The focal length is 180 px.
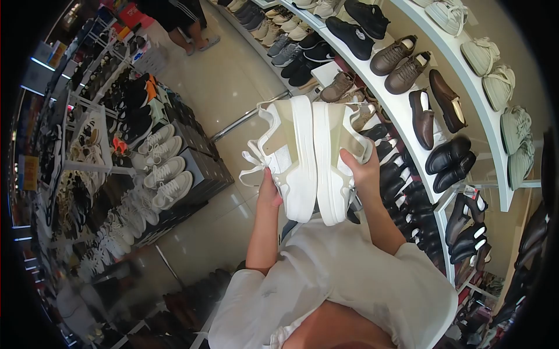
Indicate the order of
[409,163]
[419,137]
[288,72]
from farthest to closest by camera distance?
[288,72] → [409,163] → [419,137]

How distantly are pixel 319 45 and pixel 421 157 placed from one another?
1003 mm

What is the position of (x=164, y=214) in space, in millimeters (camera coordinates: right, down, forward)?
(-677, 242, 864)

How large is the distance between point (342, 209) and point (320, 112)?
0.21 metres

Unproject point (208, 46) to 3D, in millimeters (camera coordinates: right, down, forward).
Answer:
(-785, -1360, 1463)

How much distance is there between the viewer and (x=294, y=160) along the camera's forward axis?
349mm

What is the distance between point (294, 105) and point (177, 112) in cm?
109.8

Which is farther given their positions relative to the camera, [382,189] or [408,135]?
[382,189]

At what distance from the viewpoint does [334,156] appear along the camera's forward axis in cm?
34.7

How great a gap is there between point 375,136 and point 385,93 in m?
0.31

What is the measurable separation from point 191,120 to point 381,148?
137.6cm

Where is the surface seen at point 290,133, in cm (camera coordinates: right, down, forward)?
(1.9, -7.9, 35.4)

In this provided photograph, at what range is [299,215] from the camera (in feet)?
1.15

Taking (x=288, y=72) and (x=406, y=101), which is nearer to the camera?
(x=406, y=101)

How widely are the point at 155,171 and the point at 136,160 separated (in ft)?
1.39

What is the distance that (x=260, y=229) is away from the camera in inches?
16.63

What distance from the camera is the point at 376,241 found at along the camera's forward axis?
331 millimetres

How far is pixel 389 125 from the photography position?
0.92m

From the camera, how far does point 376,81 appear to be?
59.5 cm

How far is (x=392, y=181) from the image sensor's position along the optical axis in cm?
85.4

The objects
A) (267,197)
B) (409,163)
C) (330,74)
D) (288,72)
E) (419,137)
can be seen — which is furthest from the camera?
(288,72)

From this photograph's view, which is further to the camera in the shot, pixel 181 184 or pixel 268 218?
pixel 181 184

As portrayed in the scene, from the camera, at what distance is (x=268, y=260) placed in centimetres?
40.9
